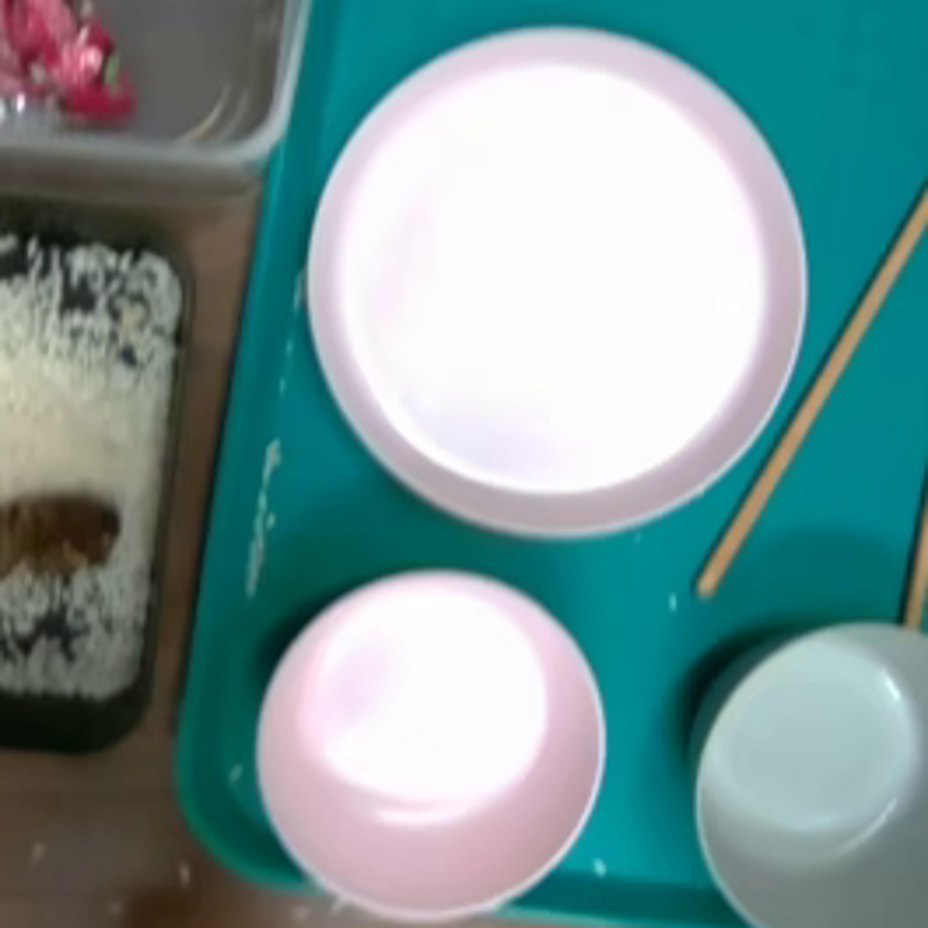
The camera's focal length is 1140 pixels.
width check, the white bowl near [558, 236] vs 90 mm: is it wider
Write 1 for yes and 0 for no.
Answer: 1
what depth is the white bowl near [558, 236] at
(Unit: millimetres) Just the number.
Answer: 435
